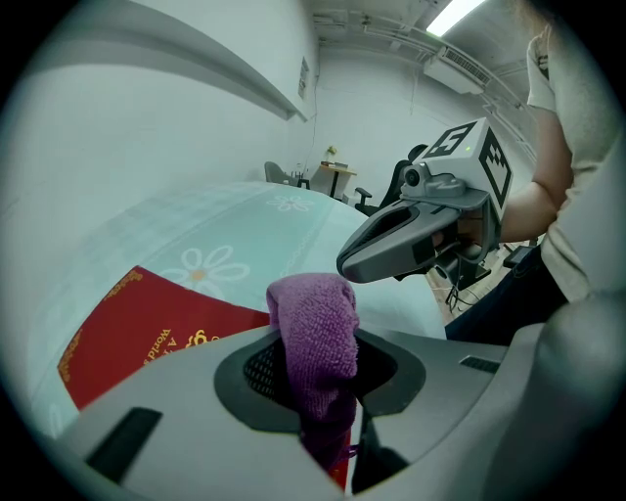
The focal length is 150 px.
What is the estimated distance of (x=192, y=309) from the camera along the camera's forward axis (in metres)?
0.110

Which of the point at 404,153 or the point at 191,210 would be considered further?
the point at 404,153

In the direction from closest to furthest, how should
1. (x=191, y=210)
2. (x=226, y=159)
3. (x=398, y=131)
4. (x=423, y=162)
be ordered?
1. (x=423, y=162)
2. (x=191, y=210)
3. (x=226, y=159)
4. (x=398, y=131)

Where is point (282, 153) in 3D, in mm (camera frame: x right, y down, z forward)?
(-431, -1342, 1829)

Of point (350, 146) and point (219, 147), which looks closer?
point (219, 147)

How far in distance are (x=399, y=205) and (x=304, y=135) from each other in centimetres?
296.6

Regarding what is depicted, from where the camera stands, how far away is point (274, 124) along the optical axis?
1384 mm

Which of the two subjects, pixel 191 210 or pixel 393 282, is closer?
pixel 393 282

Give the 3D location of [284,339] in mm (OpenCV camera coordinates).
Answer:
(-16, 51, 75)

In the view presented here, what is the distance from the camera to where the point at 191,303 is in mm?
114

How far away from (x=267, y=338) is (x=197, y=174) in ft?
3.323

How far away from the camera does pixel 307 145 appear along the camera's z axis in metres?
2.394

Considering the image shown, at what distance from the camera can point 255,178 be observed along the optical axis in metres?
1.355

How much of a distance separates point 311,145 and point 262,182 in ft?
7.720

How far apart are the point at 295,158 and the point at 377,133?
152.8 cm

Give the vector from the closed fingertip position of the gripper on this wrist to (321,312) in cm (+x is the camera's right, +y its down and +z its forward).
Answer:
(-0.4, -2.1, -3.8)

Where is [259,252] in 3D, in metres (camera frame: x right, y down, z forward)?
(-0.098, 0.007, 0.261)

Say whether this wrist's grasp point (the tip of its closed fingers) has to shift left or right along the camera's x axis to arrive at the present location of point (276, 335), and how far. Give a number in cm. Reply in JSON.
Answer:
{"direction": "left", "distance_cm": 3.0}

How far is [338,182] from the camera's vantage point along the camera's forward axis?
106.00 inches

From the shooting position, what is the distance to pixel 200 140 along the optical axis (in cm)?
60.5

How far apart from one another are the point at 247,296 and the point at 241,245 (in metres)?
0.123

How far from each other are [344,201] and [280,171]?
1681 mm

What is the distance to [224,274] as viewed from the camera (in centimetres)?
20.7

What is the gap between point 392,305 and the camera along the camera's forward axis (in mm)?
204

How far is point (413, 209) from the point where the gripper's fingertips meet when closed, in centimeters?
12.6

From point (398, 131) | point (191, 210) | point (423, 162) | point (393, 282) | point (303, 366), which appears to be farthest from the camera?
point (398, 131)

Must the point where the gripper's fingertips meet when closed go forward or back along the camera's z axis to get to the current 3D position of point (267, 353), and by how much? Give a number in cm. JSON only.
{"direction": "back", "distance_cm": 4.2}
